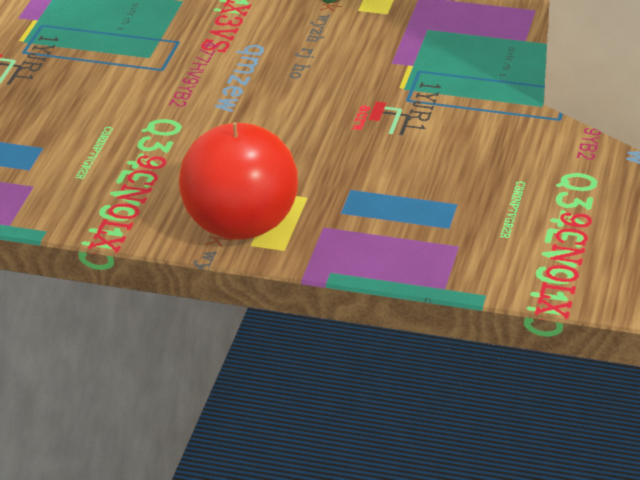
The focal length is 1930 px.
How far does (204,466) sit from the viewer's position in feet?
7.509

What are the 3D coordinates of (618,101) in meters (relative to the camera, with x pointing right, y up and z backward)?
(0.203, 0.094, -1.314)

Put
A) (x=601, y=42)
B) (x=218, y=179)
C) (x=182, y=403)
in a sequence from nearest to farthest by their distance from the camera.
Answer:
(x=218, y=179) → (x=601, y=42) → (x=182, y=403)

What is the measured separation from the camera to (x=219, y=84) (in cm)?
139.9

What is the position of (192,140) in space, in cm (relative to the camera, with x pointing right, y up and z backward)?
(-8.9, 6.9, -134.5)

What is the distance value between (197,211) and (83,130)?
0.169 metres

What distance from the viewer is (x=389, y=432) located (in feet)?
7.628

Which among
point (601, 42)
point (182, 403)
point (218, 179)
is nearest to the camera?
point (218, 179)

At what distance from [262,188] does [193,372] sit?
1.110 m

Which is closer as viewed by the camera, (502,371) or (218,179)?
(218,179)

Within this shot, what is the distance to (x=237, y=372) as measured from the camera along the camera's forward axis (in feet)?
7.926

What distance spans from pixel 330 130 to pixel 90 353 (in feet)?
2.119

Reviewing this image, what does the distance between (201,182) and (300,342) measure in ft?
4.109

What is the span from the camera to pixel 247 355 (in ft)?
8.006

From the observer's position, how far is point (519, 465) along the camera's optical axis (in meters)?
2.276

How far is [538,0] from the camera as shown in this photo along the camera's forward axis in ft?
4.847

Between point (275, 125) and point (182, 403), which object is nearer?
point (275, 125)

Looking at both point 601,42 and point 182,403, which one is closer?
point 601,42

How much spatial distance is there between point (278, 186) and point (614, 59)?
9.97 inches

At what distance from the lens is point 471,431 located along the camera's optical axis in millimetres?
2323

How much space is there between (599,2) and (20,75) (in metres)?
0.428

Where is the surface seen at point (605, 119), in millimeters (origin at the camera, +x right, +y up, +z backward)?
(197, 83, -1332)

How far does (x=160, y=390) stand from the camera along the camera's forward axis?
7.143 ft
